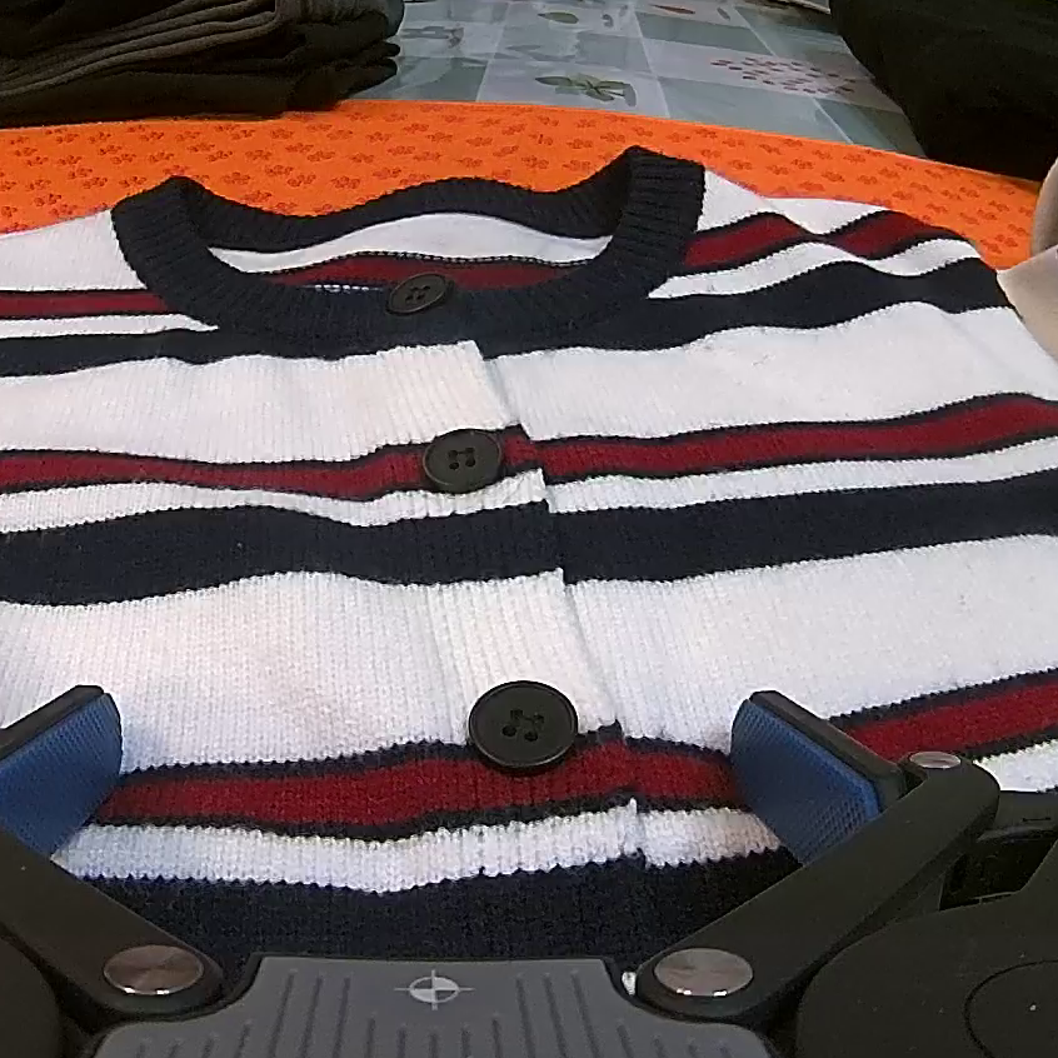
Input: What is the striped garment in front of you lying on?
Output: The striped garment is lying on an orange surface with a small flower pattern.
Input: In this picture, how far from the camera is the orange cloth at (322, 169)?
Output: ~14 inches
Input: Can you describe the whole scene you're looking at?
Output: A knitted cardigan with white, dark red and navy stripes is laid out in front of your gripper, with its dark buttons facing up. It rests on an orange patterned surface, and a stack of dark folded fabric sits at the back left. Behind that is a pale green and white surface with plant designs, and more dark material is at the back right.
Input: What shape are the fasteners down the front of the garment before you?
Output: Round, flat discs
